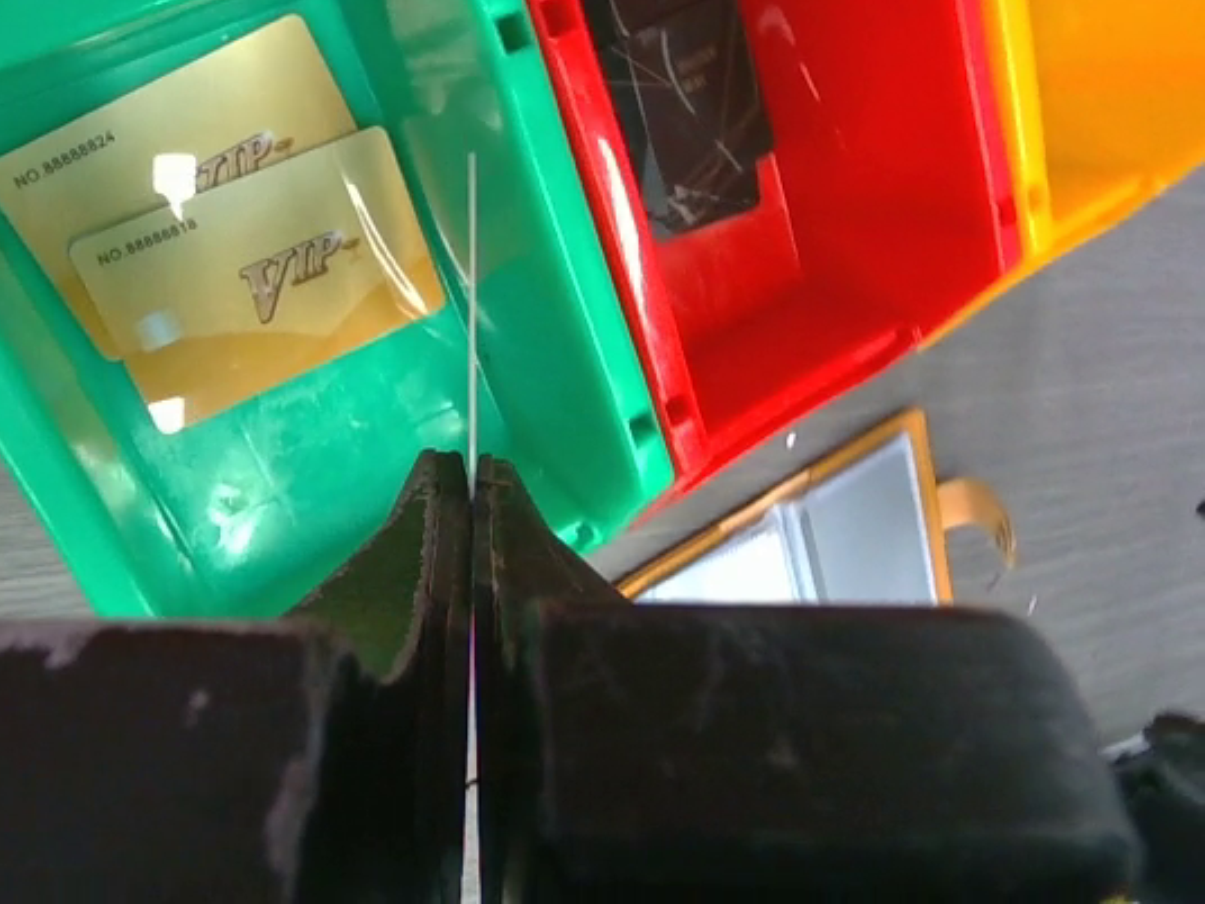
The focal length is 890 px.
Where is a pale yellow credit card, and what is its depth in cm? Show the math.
Pixel: (257, 100)
Edge pixels: (43, 267), (327, 68)
Apparent size = sqrt((327 - 43)**2 + (267 - 68)**2) = 347 px
Physical size ~ 8.5 cm
Depth = focal length * physical size / apparent size = 890 * 8.5 / 347 = 21.8 cm
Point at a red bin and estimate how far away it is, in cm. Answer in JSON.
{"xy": [877, 230], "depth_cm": 26.8}
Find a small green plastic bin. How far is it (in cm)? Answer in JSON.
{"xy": [223, 516], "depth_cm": 24.2}
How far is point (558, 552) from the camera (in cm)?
9.9
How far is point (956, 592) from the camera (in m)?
0.384
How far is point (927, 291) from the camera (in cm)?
26.2
